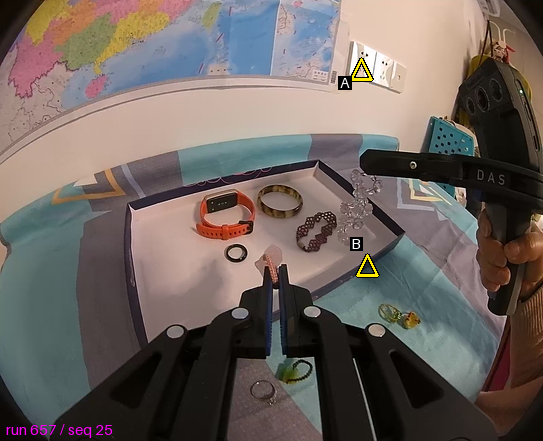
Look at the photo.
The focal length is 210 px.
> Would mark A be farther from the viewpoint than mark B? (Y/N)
Y
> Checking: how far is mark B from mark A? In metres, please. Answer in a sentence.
It comes to 0.418 m.
